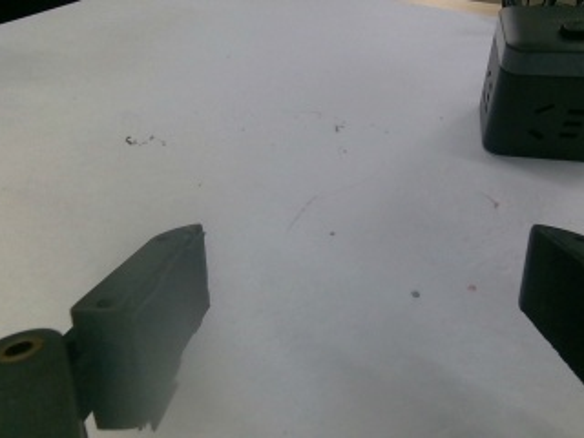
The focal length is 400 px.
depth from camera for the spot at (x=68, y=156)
About 25.6 cm.
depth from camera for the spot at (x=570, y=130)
About 17.8 cm.
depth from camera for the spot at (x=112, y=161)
About 24.5 cm.
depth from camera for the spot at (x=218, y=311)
About 15.6 cm.
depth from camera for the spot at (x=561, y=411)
About 11.1 cm.
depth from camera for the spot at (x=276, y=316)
About 15.1 cm.
